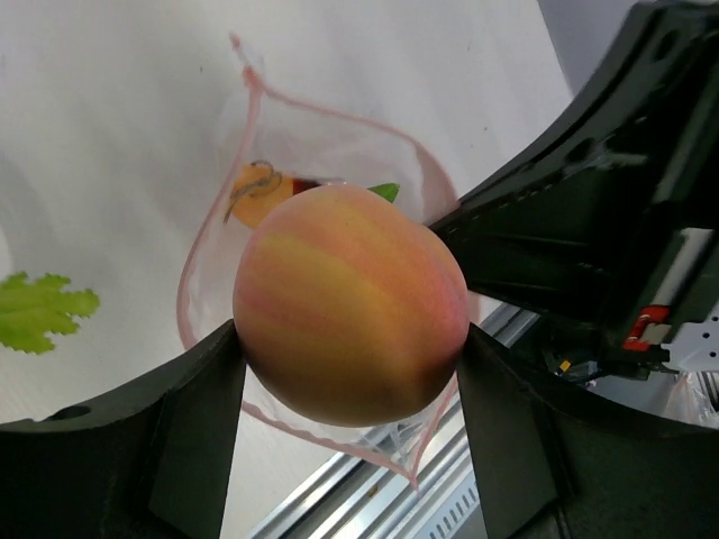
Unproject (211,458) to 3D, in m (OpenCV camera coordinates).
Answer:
(-0.034, 0.042, 0.100)

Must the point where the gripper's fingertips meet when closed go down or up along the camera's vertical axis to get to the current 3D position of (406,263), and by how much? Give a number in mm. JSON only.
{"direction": "up", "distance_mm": 22}

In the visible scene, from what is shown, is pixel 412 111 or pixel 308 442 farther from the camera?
pixel 412 111

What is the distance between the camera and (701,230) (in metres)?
0.125

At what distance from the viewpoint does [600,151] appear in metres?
0.130

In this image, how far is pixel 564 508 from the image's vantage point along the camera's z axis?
0.067m

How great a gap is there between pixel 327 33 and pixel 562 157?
0.360 m

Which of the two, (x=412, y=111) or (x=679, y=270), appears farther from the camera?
(x=412, y=111)

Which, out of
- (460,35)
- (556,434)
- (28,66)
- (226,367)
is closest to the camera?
(556,434)

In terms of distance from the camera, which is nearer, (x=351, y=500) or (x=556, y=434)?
(x=556, y=434)

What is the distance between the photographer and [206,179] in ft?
1.175

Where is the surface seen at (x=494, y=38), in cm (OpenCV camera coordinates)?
(17.2, -30.2, 55.8)

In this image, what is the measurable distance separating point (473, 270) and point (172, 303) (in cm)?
25.5

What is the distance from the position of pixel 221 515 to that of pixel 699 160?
0.520ft

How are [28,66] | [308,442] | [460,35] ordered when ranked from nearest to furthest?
[28,66] → [308,442] → [460,35]

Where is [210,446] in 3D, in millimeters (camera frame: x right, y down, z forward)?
(-34, 39, 99)

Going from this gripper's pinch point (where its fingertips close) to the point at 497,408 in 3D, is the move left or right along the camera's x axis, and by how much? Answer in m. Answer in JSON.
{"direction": "right", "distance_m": 0.032}

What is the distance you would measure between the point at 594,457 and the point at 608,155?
0.104 metres

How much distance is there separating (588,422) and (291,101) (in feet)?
1.298

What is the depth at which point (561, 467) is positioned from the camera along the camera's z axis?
6.6 cm

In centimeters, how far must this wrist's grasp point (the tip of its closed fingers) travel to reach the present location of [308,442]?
28.3

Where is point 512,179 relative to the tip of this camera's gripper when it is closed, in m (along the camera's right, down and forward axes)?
(0.056, -0.053, 0.006)

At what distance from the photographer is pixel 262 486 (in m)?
0.369

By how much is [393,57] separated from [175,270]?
0.318 m

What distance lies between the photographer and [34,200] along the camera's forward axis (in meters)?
0.296

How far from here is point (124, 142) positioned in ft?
1.074

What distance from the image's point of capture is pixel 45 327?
0.228 m
